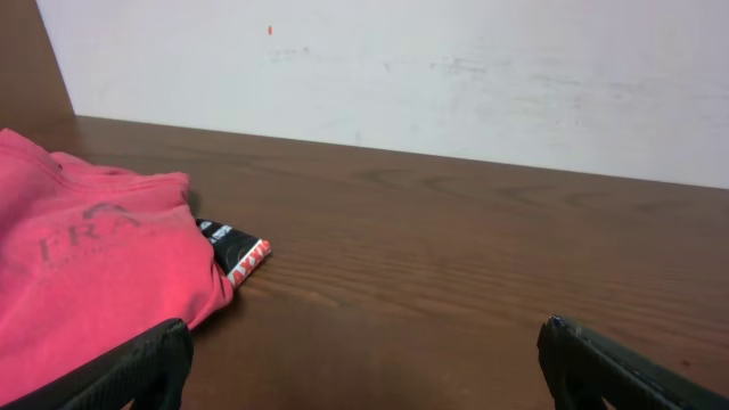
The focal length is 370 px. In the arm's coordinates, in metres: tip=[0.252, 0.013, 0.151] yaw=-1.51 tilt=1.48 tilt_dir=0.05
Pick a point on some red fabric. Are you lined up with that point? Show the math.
Red fabric: at (109, 269)
Going straight down, the gripper lands: below the image
Gap right in the image ≈ -0.163 m
Gap up in the image ≈ 0.124 m
Image right, in the arm's axes = (cos(yaw), sin(yaw)) = (cos(-1.51), sin(-1.51)) = (0.061, -0.998)
Image up, in the arm's axes = (-sin(yaw), cos(yaw)) = (0.998, 0.061)
Move = gap right * image right + gap up * image up = -0.163 * (0.061, -0.998) + 0.124 * (0.998, 0.061) = (0.114, 0.170) m
Goal = tip + move = (0.252, 0.013) + (0.114, 0.170) = (0.366, 0.183) m
Distance to move = sqrt(0.114^2 + 0.170^2) = 0.205 m
Lined up (within 0.02 m)? 0.205 >= 0.02, so no
